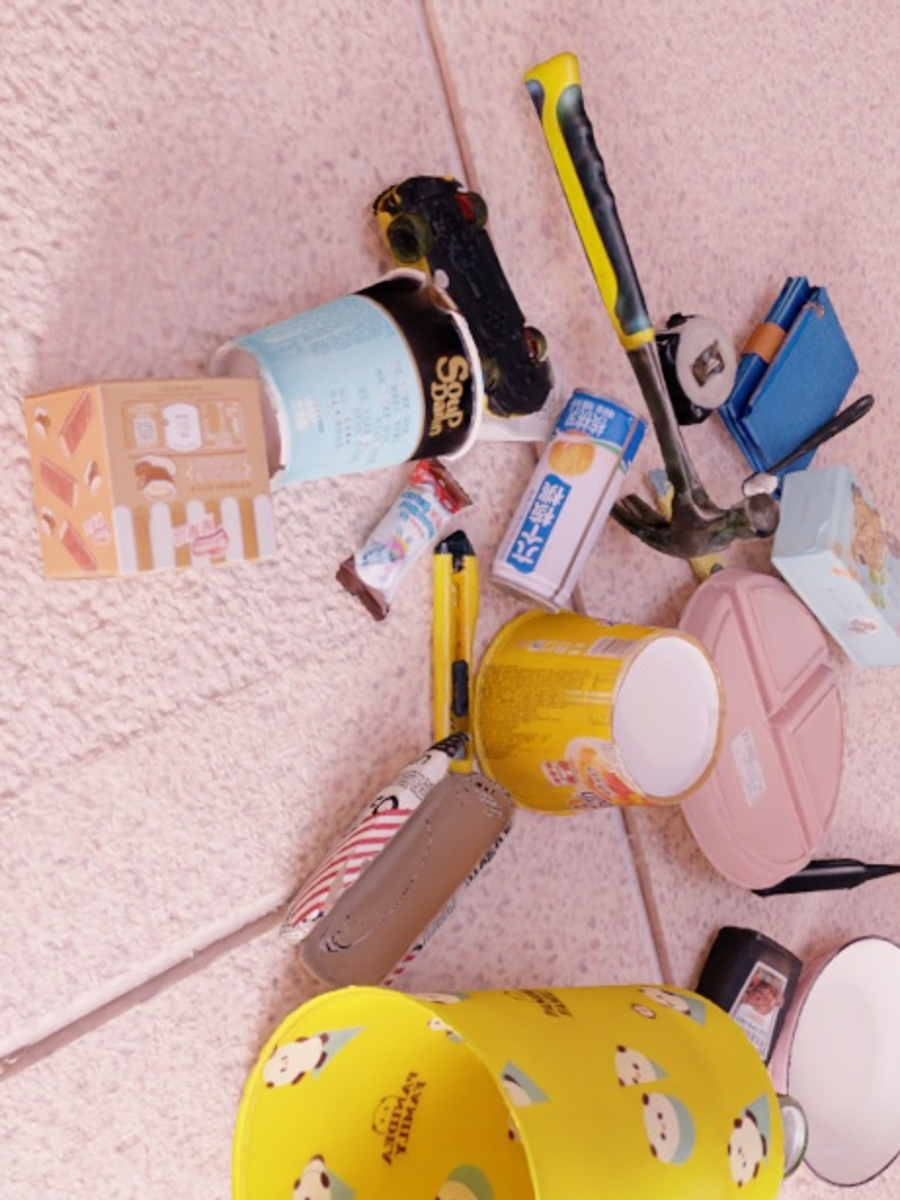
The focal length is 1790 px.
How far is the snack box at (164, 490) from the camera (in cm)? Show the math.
Opposite edges: (30, 477), (270, 477)
Physical size ≈ 12.1 cm
Apparent size = 270 - 30 = 240 px
Distance = focal length * physical size / apparent size = 1790 * 12.1 / 240 = 90.2 cm
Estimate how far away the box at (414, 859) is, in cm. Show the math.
Opposite edges: (481, 775), (314, 979)
Physical size ≈ 15.3 cm
Apparent size = sqrt((481 - 314)^2 + (979 - 775)^2) = 264 px
Distance = focal length * physical size / apparent size = 1790 * 15.3 / 264 = 103.7 cm
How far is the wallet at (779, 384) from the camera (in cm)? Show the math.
Opposite edges: (834, 310), (744, 456)
Physical size ≈ 12.5 cm
Apparent size = sqrt((834 - 744)^2 + (456 - 310)^2) = 172 px
Distance = focal length * physical size / apparent size = 1790 * 12.5 / 172 = 130.1 cm
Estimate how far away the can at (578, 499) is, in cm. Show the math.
Opposite edges: (612, 400), (524, 595)
Physical size ≈ 13.4 cm
Apparent size = sqrt((612 - 524)^2 + (595 - 400)^2) = 214 px
Distance = focal length * physical size / apparent size = 1790 * 13.4 / 214 = 112.1 cm
